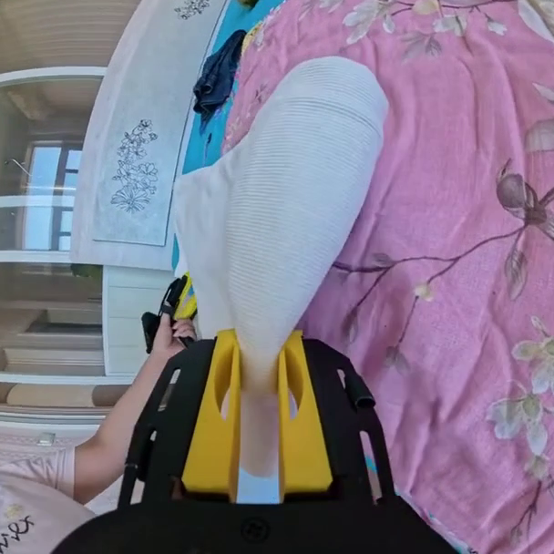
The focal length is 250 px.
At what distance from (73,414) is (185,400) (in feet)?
5.07

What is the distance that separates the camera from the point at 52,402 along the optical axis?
3.092ft

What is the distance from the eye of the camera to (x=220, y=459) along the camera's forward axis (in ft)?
0.18

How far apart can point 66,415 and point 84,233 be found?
38.70 inches

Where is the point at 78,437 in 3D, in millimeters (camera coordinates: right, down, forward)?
(-1021, 776, 876)

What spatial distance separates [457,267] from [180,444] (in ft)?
0.48

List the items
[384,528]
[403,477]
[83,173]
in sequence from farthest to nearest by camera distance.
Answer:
[83,173], [403,477], [384,528]

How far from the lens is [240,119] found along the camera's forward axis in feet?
1.57

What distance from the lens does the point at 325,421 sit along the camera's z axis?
0.223ft

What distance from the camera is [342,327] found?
0.17 metres

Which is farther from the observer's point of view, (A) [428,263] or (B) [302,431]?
(A) [428,263]

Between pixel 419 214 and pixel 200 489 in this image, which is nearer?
pixel 200 489

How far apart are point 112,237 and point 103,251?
0.213 ft

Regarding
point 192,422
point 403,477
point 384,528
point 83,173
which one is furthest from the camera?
point 83,173

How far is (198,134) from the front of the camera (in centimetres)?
83.7

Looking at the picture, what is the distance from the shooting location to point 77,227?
2.652ft

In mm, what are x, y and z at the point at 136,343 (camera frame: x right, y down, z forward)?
(-673, 294, 1073)

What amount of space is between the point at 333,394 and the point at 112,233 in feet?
3.41

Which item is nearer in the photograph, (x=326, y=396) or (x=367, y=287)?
(x=326, y=396)

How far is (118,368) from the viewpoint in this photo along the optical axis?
1047 millimetres

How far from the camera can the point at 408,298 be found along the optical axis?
13.9 cm

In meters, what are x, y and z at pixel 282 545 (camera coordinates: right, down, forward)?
(0.002, 0.051, 0.032)

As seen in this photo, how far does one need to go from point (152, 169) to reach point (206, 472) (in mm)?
1054
